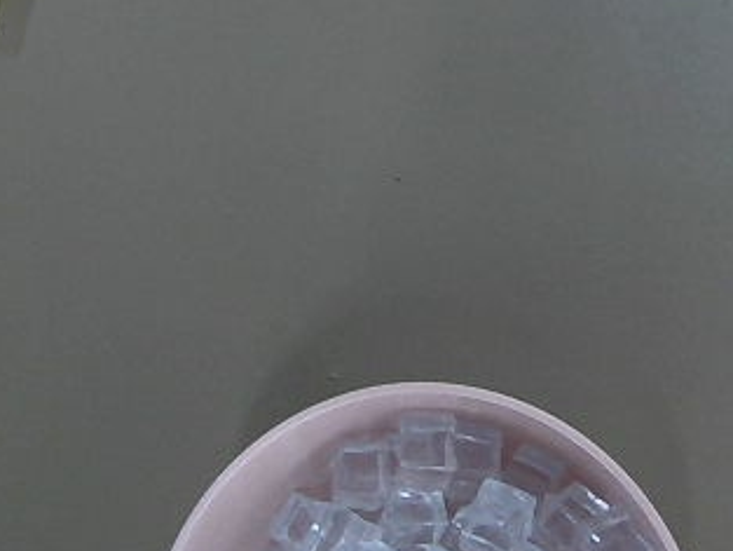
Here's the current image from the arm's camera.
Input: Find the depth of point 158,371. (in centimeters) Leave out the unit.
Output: 52.6
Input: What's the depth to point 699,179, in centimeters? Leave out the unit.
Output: 47.0
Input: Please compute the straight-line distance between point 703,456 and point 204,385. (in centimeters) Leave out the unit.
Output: 22.8
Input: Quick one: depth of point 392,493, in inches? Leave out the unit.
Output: 16.9
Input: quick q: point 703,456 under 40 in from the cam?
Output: yes
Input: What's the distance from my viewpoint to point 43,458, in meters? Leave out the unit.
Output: 0.535
